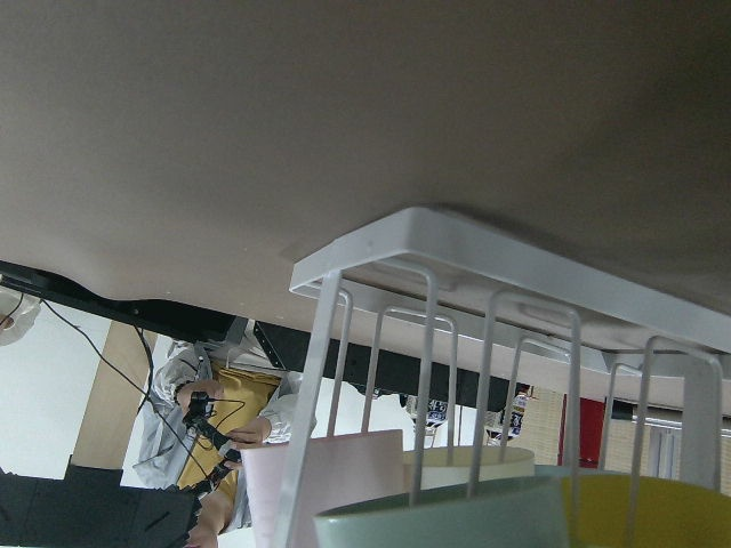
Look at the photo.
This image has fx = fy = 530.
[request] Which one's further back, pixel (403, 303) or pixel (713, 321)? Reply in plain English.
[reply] Pixel (403, 303) is deeper.
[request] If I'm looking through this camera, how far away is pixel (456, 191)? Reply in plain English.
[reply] 14.2 centimeters or so.
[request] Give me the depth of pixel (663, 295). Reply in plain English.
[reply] It's 19.3 centimeters away.
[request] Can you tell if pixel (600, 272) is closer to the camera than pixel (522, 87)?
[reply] no
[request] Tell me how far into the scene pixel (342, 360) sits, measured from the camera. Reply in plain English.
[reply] Somewhere near 25.3 centimeters.
